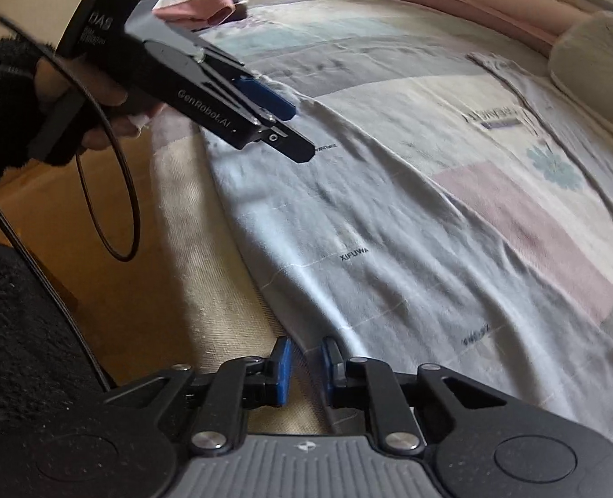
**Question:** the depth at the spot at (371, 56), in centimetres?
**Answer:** About 43.8 cm

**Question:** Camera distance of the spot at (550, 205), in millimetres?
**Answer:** About 226 mm

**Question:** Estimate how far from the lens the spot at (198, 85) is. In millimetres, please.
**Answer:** About 155 mm

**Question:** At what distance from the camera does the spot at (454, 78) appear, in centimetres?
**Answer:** About 38.7 cm

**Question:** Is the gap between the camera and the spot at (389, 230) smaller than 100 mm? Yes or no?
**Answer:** No

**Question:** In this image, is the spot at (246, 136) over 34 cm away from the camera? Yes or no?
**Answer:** No

